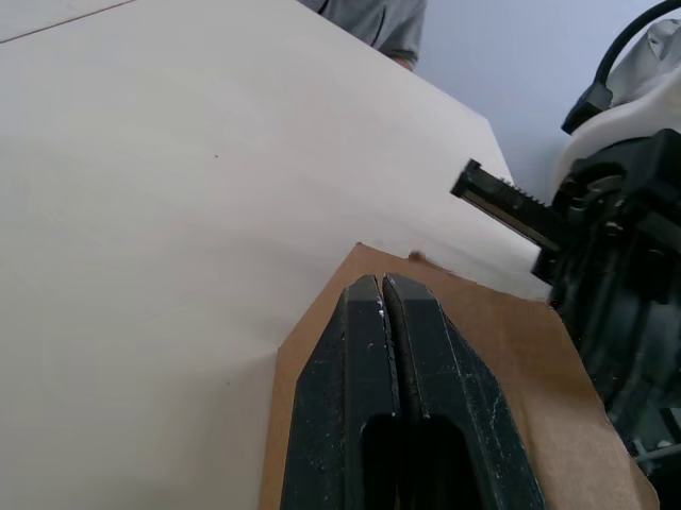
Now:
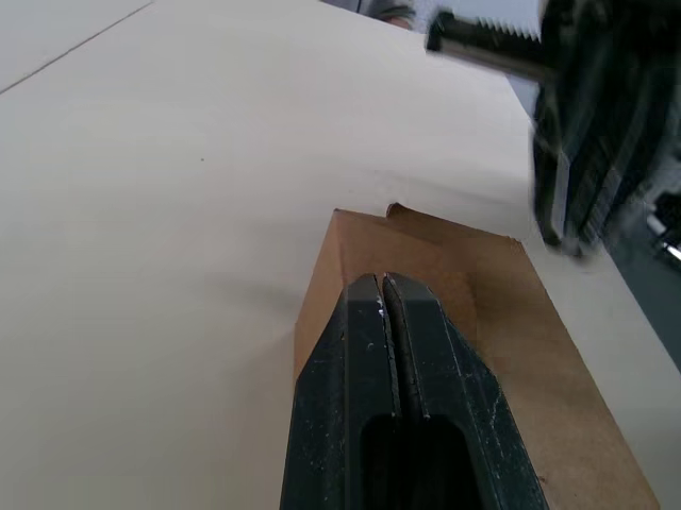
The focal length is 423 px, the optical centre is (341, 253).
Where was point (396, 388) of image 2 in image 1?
on the gripper
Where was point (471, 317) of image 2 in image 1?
hidden
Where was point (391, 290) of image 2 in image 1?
on the gripper
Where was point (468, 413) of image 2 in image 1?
on the gripper
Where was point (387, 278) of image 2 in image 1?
on the gripper
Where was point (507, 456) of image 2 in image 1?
on the gripper
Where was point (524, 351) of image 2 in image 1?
hidden
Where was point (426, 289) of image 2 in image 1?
on the gripper
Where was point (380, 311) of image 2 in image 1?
on the gripper
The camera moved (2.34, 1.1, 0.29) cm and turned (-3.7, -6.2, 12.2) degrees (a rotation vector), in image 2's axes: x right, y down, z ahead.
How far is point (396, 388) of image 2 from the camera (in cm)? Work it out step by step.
Same point in image 1: it moves with the camera, so can't triangulate
Depth by eye ≈ 6.1 cm
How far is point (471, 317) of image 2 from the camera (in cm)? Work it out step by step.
Same point in image 1: hidden, so can't triangulate
Depth by eye ≈ 10.8 cm
